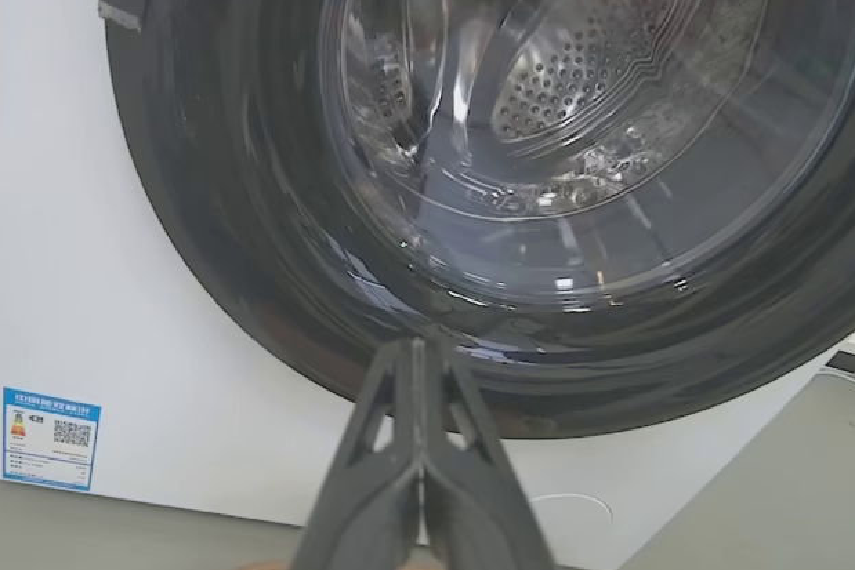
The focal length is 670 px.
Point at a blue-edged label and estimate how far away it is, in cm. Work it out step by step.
Position in the image: (46, 435)
Edge pixels: (3, 433), (95, 447)
Apparent span = √((95 − 3)² + (447 − 433)²) = 93 px
Actual span ≈ 6.6 cm
Depth = focal length × actual span ÷ apparent span = 670 × 6.6 ÷ 93 = 47.5 cm
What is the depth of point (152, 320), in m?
0.44
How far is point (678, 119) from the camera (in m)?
0.42
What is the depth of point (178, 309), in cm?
43.5
